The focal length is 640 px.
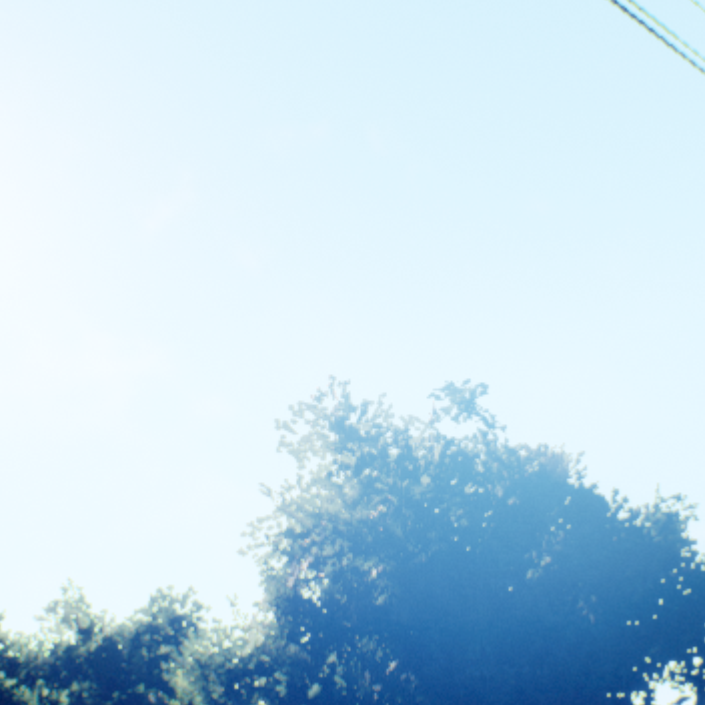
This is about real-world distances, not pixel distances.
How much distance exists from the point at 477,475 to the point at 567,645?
471 inches

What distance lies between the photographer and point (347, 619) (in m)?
28.1

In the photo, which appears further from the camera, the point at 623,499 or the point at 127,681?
the point at 127,681

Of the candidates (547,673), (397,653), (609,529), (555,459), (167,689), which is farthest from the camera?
(167,689)

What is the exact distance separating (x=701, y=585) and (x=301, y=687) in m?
22.0

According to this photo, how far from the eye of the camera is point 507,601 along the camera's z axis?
3222 cm

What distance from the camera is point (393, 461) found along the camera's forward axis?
3382 cm

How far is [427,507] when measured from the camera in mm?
33032

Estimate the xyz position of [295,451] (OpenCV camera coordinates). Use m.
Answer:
(-2.82, 5.64, 35.27)

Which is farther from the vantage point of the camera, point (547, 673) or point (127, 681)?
point (127, 681)

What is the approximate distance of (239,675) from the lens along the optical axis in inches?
1250

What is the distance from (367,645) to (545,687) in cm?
1010

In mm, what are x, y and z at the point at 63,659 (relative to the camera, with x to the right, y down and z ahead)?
(-28240, 31176, 66667)

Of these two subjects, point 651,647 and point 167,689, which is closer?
point 651,647

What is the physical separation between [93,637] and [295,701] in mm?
49684

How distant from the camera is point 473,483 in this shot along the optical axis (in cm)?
3536

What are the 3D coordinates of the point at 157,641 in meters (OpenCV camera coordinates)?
(-19.93, 30.95, 69.19)

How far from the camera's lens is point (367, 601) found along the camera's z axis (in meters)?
26.8

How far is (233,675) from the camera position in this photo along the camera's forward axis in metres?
31.0

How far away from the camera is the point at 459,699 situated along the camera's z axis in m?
28.8

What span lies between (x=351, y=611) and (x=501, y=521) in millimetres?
8455

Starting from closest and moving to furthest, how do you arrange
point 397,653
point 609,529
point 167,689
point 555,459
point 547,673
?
point 397,653, point 547,673, point 609,529, point 555,459, point 167,689

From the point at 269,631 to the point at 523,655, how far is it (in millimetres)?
12790
